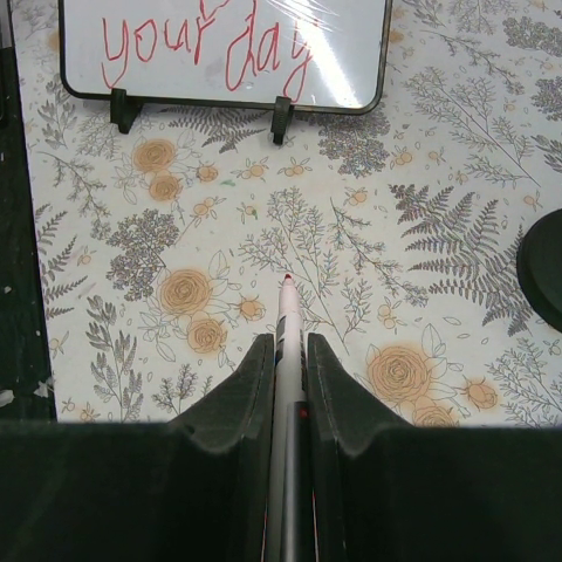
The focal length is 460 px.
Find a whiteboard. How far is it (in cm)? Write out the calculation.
Pixel: (244, 53)
Endpoints: (61, 56), (384, 56)
Span in the image = 384 − 61 = 323 px
Real span ≈ 29.5 cm
Distance = focal length × real span / span in the image = 460 × 29.5 / 323 = 42.0 cm
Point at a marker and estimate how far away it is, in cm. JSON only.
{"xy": [290, 543], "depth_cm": 8.3}
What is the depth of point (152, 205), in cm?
39.4
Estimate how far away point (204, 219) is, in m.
0.385
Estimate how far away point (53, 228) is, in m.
0.388
